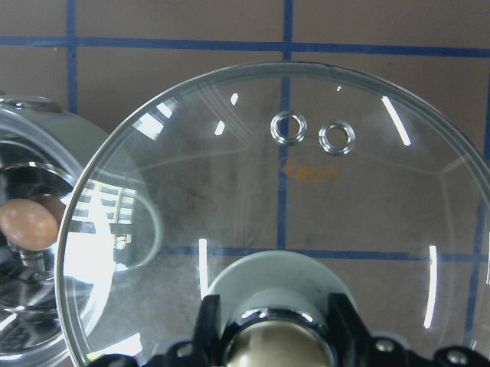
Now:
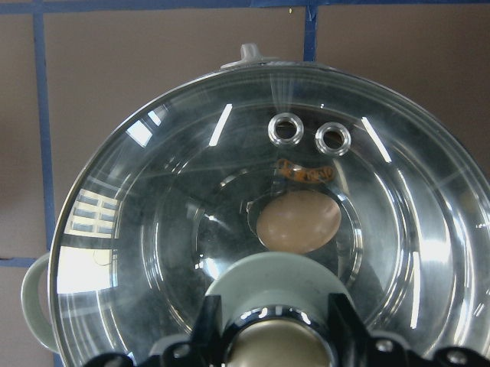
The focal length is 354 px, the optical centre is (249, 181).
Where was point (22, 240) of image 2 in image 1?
out of view
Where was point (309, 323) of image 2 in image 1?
moved
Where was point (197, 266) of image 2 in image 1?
out of view
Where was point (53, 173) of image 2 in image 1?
out of view
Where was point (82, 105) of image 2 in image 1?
out of view
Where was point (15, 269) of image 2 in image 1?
out of view
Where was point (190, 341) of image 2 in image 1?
on the gripper
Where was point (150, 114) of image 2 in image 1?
moved
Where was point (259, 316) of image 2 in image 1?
moved
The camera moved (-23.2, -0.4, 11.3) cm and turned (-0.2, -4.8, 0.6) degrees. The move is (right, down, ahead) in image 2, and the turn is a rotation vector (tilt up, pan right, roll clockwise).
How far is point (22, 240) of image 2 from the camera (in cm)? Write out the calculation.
In image 1: out of view, so can't triangulate
Depth ≈ 34.3 cm
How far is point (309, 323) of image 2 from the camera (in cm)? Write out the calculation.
In image 1: it moved, so can't triangulate
Depth ≈ 13.1 cm
